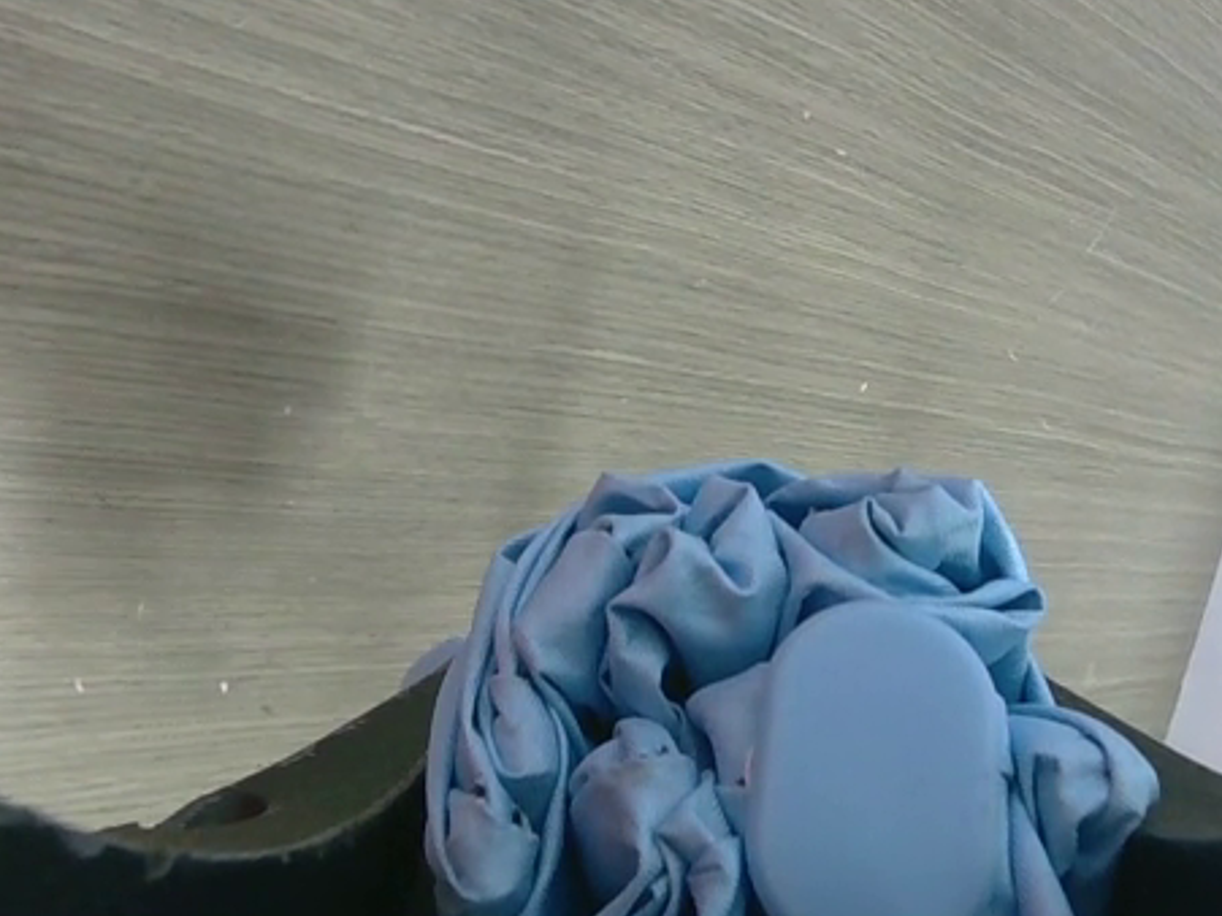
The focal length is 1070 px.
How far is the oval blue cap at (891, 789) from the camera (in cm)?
7.9
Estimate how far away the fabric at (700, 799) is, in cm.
7.9
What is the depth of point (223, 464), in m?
0.27
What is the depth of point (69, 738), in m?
0.27
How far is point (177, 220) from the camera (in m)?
0.25
